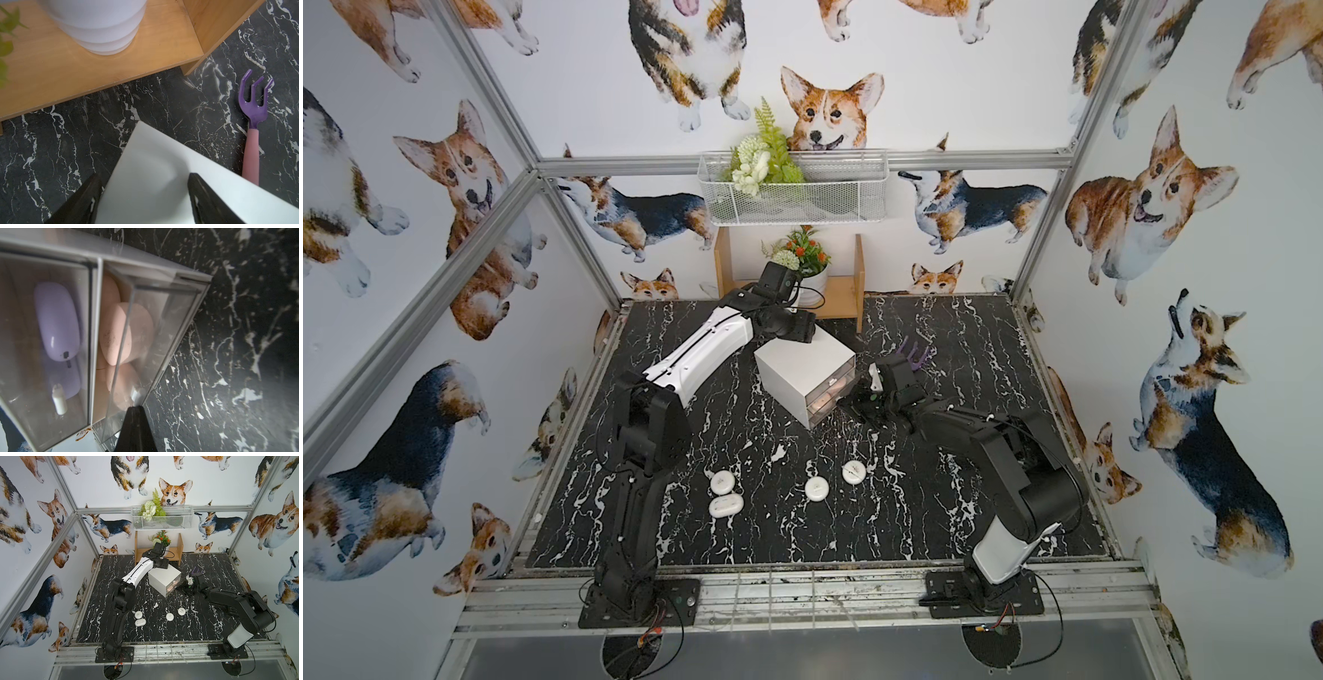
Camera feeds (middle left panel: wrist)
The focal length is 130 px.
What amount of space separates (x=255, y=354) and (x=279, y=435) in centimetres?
5.6

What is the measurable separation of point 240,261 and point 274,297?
3.2 centimetres

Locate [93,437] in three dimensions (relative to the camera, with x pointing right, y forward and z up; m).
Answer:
(-0.313, 0.656, -0.506)

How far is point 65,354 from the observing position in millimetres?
72

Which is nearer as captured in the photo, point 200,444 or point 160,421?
point 200,444

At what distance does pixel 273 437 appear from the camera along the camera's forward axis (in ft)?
0.337

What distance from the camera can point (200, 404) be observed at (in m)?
0.141

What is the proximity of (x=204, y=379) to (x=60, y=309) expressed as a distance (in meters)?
0.136

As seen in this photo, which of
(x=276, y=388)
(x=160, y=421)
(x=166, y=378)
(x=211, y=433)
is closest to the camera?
(x=276, y=388)

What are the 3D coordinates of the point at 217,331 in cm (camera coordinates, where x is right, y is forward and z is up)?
(5.8, 11.7, 0.7)

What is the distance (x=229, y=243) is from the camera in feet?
0.331

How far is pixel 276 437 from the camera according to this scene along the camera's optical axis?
0.101 metres

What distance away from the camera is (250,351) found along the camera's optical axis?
103mm

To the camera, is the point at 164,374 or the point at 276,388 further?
the point at 164,374

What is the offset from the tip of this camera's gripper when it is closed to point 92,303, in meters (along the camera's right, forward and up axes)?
(-0.017, -0.038, 0.068)

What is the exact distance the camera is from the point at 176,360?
155 mm

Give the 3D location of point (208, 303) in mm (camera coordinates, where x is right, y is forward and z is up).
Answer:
(51, 118, 30)

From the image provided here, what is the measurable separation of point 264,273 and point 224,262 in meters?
0.027

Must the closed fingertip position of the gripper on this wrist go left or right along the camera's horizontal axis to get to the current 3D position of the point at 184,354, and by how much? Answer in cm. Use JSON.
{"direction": "right", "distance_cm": 4.9}

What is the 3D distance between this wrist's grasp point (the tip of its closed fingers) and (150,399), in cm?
12.1

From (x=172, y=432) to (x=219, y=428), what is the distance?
7.3cm

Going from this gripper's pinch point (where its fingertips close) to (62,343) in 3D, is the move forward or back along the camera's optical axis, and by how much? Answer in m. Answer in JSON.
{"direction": "back", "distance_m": 0.025}

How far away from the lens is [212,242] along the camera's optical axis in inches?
4.25

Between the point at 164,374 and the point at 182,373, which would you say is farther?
the point at 164,374

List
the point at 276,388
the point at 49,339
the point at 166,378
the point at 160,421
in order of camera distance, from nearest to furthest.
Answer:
the point at 49,339
the point at 276,388
the point at 166,378
the point at 160,421

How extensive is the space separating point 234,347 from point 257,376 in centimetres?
2.4

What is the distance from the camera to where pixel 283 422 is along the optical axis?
0.097 m
